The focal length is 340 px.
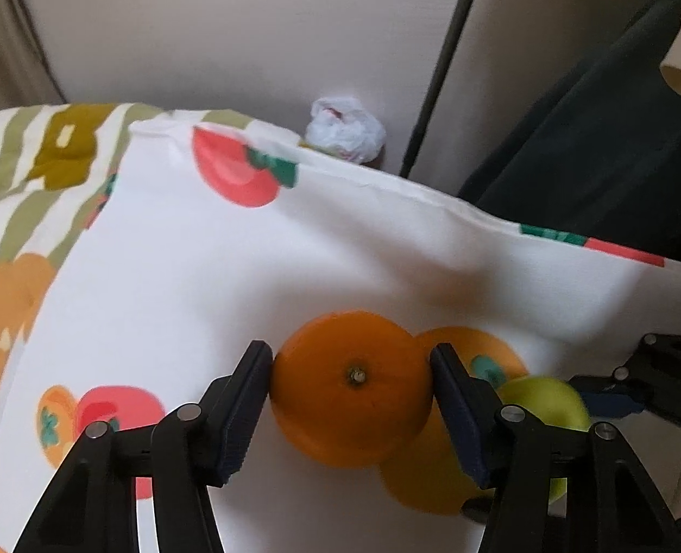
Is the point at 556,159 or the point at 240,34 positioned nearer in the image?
the point at 556,159

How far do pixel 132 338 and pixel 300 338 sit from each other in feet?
0.32

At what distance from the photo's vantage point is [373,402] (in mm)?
96

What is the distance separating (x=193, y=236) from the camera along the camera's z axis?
0.17m

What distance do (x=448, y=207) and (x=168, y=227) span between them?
0.15m

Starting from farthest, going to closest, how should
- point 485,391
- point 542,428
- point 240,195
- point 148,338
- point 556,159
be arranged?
point 556,159
point 240,195
point 148,338
point 485,391
point 542,428

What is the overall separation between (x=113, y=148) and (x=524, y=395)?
555 millimetres

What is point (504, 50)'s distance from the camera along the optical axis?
1.414 ft

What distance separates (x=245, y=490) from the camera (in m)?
0.12

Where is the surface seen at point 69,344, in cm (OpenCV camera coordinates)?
(-15.0, 3.9, 13.7)

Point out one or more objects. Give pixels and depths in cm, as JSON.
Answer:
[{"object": "crumpled white plastic bag", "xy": [346, 128], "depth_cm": 60.4}, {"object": "white cloth", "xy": [257, 278], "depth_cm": 16.1}]

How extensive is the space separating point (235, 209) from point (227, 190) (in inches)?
0.49

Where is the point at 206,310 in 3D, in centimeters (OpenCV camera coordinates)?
(-6.5, 1.7, 15.3)

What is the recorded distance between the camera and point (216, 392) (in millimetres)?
88

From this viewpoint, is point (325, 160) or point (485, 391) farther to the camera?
point (325, 160)

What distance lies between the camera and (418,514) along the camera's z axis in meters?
0.12

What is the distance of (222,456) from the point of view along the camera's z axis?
67 mm

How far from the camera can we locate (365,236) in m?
0.15
